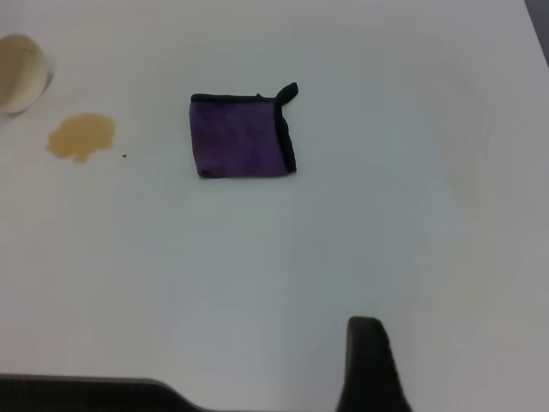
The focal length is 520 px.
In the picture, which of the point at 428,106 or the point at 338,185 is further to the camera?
the point at 428,106

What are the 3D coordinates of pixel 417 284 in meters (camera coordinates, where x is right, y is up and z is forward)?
(0.145, -0.073, 0.514)

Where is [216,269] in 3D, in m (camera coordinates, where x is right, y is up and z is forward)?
(-0.053, -0.059, 0.519)

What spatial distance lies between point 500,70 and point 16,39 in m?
0.601

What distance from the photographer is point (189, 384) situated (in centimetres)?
46.0

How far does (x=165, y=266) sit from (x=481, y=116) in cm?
41.2

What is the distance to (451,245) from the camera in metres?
0.538

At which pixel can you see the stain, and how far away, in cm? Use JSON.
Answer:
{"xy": [80, 138], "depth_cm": 60.5}

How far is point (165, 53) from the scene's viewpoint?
0.682 m

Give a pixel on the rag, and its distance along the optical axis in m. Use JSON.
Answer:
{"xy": [241, 138], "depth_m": 0.596}

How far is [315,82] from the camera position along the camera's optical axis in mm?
659

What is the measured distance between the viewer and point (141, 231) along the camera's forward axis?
542 millimetres

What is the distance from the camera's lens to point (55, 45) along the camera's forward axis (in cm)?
68.7

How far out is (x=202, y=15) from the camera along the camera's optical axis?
723 mm

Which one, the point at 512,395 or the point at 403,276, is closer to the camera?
the point at 512,395

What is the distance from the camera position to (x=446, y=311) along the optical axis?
1.641 ft

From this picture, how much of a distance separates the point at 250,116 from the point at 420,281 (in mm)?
266

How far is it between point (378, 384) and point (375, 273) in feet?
1.427

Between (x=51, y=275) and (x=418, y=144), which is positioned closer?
(x=51, y=275)
